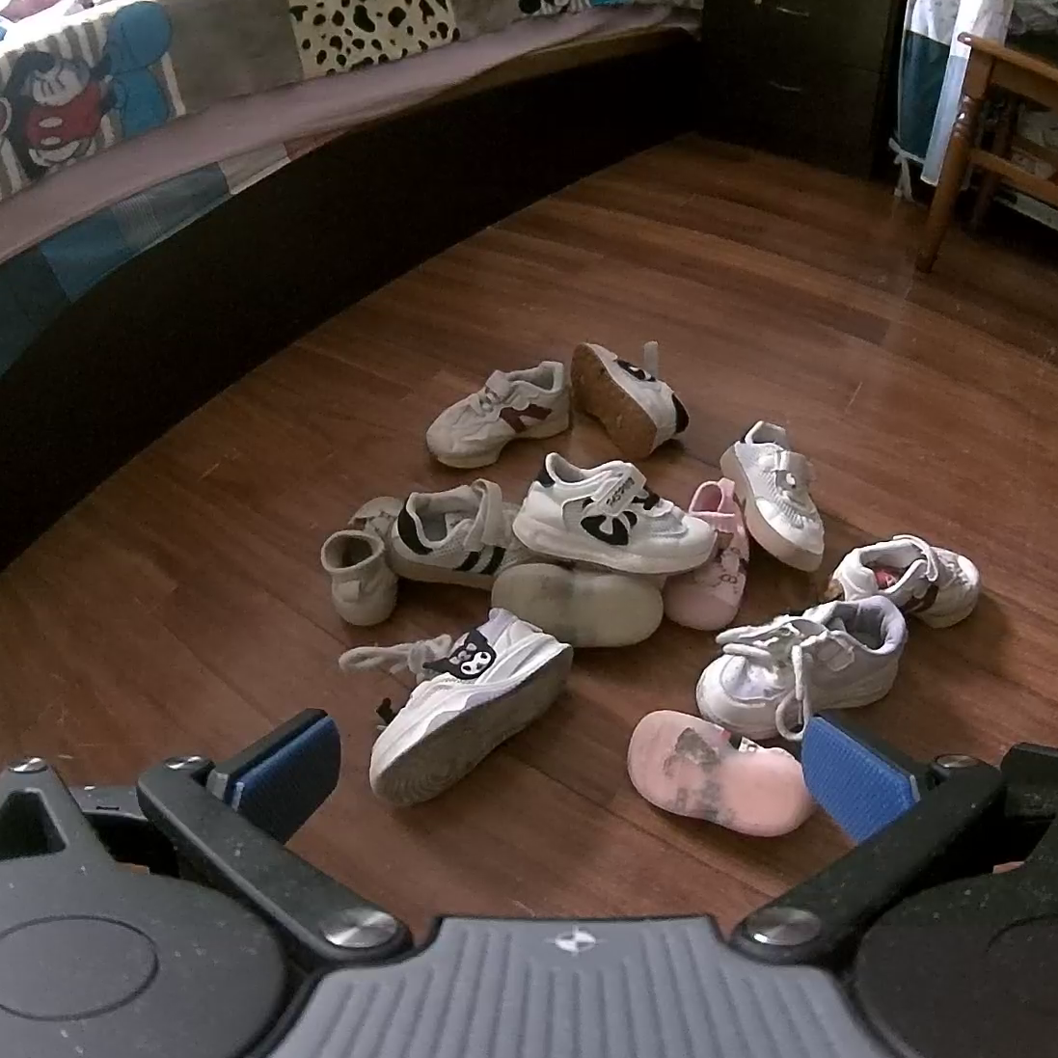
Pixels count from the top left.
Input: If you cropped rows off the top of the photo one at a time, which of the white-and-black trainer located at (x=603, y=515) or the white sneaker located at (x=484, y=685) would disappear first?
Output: the white-and-black trainer
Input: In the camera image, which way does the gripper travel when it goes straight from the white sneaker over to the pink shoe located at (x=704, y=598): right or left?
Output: right
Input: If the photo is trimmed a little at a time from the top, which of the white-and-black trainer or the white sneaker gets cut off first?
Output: the white-and-black trainer
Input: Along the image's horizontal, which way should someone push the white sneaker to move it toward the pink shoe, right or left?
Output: right
